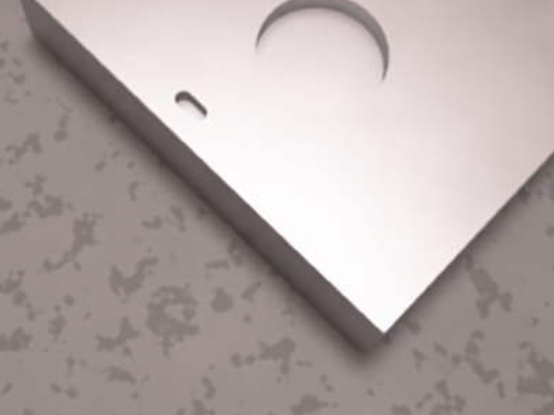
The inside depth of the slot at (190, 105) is 0.6 cm.
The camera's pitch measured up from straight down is 18 deg.
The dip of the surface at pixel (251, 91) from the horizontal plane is 0 deg.
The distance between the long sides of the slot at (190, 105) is 0.5 cm.
